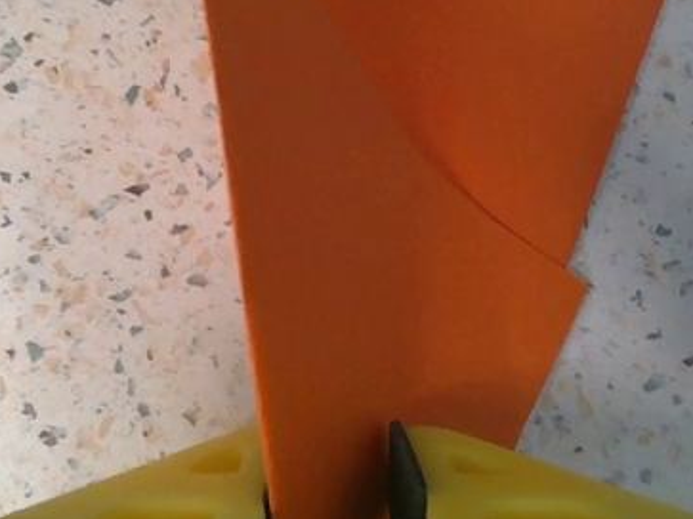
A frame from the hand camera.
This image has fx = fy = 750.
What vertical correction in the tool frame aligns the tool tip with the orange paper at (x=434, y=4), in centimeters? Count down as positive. -4.8
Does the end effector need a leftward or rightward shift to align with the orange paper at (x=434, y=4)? right
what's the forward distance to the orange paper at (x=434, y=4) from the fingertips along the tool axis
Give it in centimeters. 4.1
